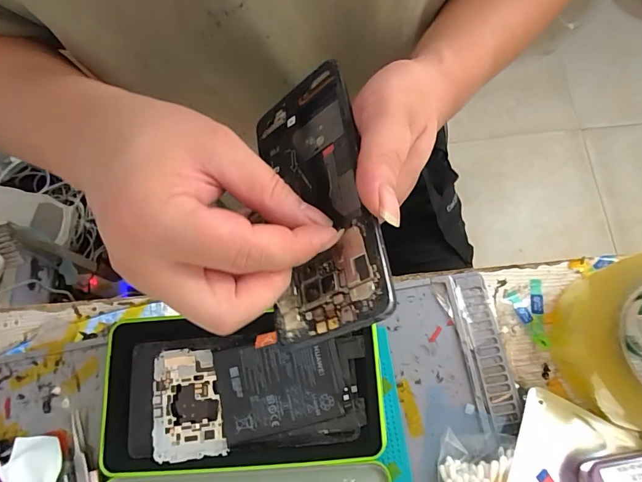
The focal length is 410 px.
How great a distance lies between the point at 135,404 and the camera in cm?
28.7

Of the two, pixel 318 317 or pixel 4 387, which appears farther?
pixel 4 387

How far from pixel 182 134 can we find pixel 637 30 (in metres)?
1.587

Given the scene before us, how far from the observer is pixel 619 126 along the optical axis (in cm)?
116.2

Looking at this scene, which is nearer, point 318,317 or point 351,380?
point 318,317

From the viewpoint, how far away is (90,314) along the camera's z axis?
331mm

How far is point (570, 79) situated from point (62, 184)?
137.6 cm

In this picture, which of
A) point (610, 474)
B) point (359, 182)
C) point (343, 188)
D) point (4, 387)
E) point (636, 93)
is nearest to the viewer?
point (359, 182)

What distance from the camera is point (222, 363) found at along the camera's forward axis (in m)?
0.282

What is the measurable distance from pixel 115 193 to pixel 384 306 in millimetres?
119

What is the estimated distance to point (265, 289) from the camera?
182mm

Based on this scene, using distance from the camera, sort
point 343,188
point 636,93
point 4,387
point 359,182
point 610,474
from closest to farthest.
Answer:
point 359,182 → point 343,188 → point 610,474 → point 4,387 → point 636,93

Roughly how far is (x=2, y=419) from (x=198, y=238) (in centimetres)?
27.1

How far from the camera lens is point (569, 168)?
3.618 feet

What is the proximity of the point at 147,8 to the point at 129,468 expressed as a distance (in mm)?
303

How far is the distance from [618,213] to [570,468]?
1.051 m

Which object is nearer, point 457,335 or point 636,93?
point 457,335

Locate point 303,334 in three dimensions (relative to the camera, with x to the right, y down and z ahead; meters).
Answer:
(-0.009, 0.047, 0.207)

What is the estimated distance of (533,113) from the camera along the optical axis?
1204 mm

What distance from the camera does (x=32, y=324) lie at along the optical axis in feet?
1.095

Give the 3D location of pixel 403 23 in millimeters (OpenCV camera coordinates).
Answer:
(60, -156, 291)

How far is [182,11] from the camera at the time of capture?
270 millimetres

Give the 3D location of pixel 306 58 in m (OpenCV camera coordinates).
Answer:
(-0.011, -0.135, 0.301)
